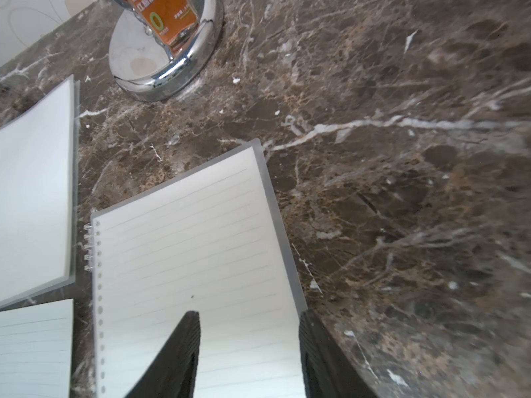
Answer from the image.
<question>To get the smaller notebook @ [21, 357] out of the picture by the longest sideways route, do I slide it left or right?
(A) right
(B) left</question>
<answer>(A)</answer>
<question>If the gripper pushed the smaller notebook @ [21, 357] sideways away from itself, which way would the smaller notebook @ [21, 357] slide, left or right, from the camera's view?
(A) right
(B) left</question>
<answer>(B)</answer>
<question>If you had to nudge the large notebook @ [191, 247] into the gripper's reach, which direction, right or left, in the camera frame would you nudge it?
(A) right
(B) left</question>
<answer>(A)</answer>
